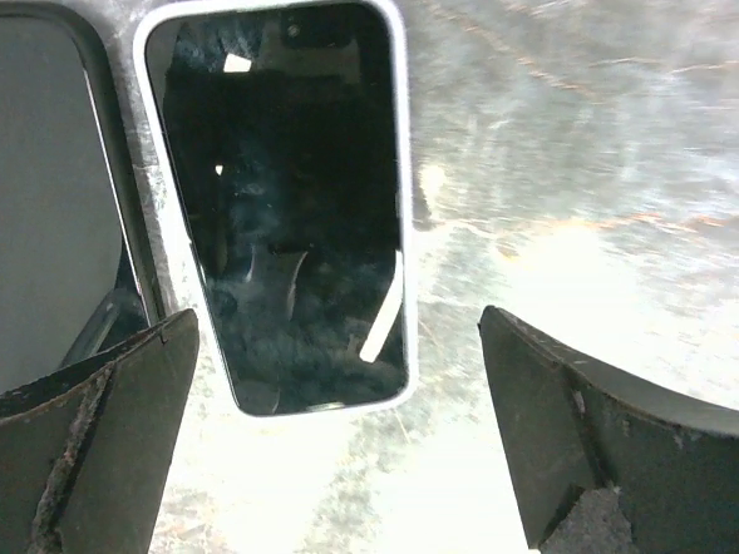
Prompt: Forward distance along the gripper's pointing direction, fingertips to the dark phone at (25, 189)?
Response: 2.8 cm forward.

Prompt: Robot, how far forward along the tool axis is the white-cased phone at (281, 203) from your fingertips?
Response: Approx. 3.3 cm.

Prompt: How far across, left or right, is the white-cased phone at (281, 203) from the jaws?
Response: Should be 1.8 cm to the left.

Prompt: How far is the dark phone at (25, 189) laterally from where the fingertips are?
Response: Around 9.4 cm to the left.

